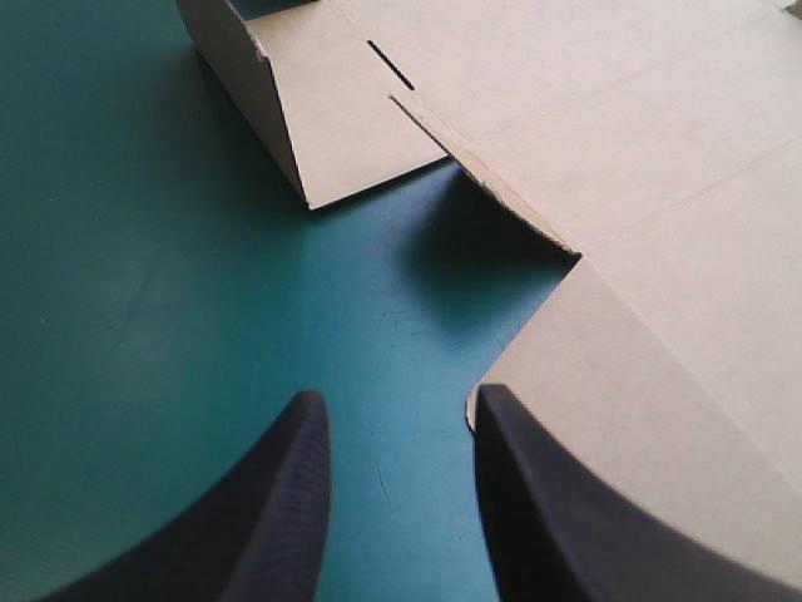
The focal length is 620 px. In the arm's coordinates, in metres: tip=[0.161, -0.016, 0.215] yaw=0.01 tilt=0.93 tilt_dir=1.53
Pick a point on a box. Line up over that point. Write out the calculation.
Box: at (653, 163)
Where the gripper would land: (377, 554)
Error right in the image ≈ 0.158 m
Error up in the image ≈ 0.202 m
Image right, in the arm's axes = (cos(yaw), sin(yaw)) = (cos(0.01), sin(0.01)) = (1.000, 0.010)
Image up, in the arm's axes = (-sin(yaw), cos(yaw)) = (-0.010, 1.000)
Move = error right × image right + error up × image up = 0.158 × (1.000, 0.010) + 0.202 × (-0.010, 1.000) = (0.156, 0.204) m
Goal = tip + move = (0.161, -0.016) + (0.156, 0.204) = (0.317, 0.188) m
Distance to move = √(0.156² + 0.204²) = 0.257 m
Lined up before the move (within 0.02 m)? 0.257 ≥ 0.02, so no
